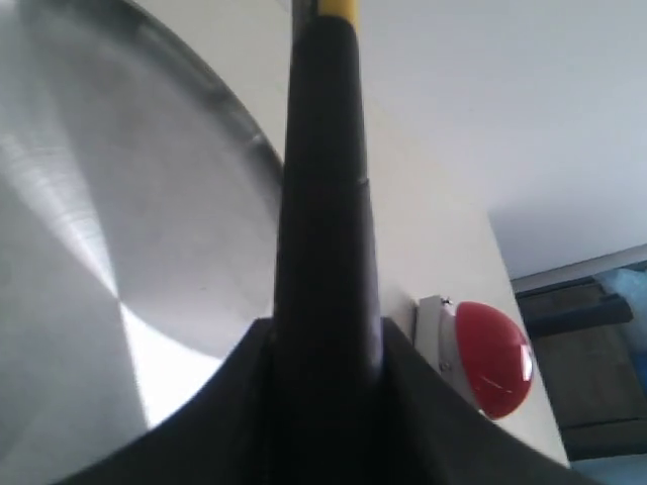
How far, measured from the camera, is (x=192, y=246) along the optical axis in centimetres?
23.0

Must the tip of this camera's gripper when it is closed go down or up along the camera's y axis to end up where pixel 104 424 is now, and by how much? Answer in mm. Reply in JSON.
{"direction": "down", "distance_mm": 35}

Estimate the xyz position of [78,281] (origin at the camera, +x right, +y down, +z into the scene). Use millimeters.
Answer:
(-85, 21, 176)

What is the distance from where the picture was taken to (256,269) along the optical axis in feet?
0.859

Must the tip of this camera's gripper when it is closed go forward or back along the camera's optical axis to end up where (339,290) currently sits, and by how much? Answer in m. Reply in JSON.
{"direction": "back", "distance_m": 0.026}

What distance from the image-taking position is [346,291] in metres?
0.094

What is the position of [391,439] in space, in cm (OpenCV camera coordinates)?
(1.2, 3.8, 8.6)

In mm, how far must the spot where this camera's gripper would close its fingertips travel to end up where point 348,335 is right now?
32

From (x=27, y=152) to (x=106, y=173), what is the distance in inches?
1.24

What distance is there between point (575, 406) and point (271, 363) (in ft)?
12.522

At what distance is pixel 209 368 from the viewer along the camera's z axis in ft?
0.694

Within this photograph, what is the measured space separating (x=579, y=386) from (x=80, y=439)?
3.762 m

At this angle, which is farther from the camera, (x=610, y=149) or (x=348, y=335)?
(x=610, y=149)

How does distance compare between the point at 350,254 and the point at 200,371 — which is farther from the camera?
the point at 200,371

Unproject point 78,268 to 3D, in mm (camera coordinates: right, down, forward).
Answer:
(-86, 17, 178)

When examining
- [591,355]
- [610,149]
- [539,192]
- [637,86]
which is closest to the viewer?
[637,86]

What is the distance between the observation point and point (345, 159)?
10.9 cm

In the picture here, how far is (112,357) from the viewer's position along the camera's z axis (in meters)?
0.176

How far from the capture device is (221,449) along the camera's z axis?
0.066m

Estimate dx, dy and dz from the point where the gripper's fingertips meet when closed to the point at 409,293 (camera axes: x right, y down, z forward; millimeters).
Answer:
(78, 34, 327)

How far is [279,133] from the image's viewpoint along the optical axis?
1.157 feet

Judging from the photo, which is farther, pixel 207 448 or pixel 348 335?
pixel 348 335

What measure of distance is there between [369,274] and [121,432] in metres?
0.120

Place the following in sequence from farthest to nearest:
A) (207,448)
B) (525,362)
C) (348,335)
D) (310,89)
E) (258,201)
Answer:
(525,362), (258,201), (310,89), (348,335), (207,448)

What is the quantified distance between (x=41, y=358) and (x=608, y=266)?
1.216 meters

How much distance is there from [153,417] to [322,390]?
121mm

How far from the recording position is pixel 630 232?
3.283 ft
